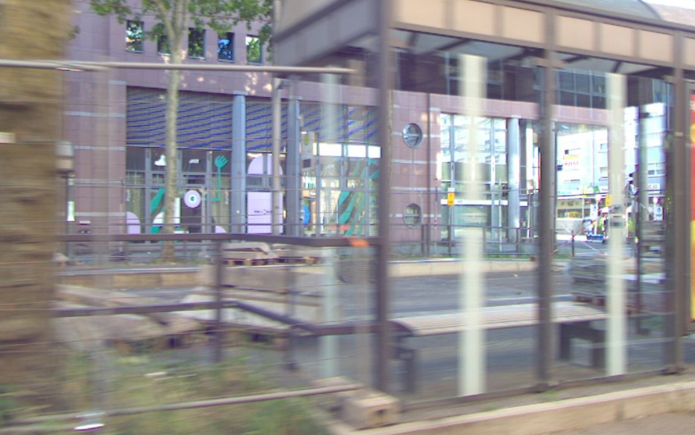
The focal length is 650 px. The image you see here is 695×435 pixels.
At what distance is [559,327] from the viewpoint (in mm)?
5631

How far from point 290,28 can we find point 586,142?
7353 centimetres

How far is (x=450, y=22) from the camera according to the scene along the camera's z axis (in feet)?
13.7

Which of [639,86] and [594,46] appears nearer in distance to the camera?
[594,46]

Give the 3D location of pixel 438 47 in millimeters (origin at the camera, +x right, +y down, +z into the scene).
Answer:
(813, -1498, 6113)

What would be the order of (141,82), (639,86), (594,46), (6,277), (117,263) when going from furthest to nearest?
(141,82) > (117,263) > (639,86) > (594,46) > (6,277)

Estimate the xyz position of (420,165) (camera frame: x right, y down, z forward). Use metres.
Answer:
(3.71, -2.60, 35.04)

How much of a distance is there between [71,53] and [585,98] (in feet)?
18.5

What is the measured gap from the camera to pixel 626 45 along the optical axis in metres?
4.98

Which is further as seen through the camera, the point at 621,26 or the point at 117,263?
the point at 117,263

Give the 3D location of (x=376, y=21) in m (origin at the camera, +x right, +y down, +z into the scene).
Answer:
(0.16, -1.10, 3.84)

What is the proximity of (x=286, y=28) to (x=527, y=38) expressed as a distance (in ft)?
5.70

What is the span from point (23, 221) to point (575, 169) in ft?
250

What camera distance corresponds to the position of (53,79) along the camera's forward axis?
3400mm

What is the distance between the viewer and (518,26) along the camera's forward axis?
447cm

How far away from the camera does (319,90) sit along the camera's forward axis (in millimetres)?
4544

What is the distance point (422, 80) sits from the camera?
597 cm

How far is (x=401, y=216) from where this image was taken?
3439cm

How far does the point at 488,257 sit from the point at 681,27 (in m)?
13.1

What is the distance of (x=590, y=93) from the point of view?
7263mm

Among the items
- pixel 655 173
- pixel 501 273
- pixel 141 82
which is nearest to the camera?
pixel 655 173

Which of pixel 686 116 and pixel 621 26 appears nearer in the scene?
pixel 621 26

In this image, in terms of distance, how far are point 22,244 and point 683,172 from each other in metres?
4.73
